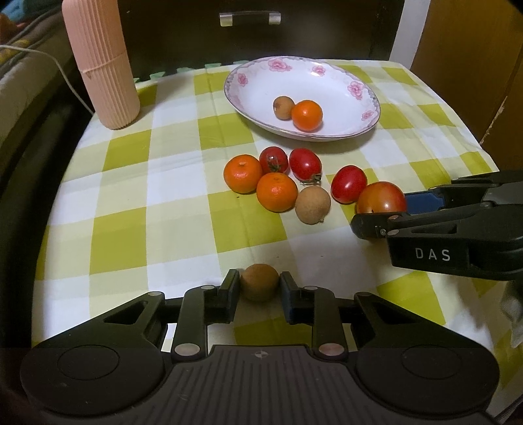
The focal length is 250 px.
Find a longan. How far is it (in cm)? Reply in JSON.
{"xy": [260, 281], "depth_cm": 14.3}
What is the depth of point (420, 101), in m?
0.303
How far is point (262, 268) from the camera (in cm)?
14.8
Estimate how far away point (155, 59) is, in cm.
29.9
